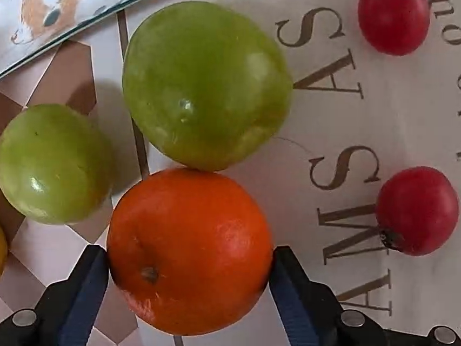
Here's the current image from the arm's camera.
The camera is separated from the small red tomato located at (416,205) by 9.0 cm.
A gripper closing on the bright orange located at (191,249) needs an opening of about 5.3 cm.
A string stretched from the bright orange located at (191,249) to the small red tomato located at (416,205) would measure 7.4 cm.
